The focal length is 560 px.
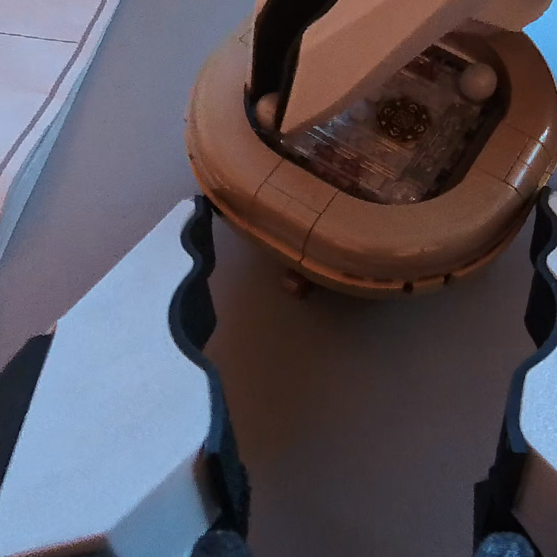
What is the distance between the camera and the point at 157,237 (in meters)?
0.119

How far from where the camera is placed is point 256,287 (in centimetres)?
18.6

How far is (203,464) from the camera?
7.4cm

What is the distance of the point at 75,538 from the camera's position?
0.068m

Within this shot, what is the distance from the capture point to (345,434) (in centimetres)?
16.5

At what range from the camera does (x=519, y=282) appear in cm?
17.1

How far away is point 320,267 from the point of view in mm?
134
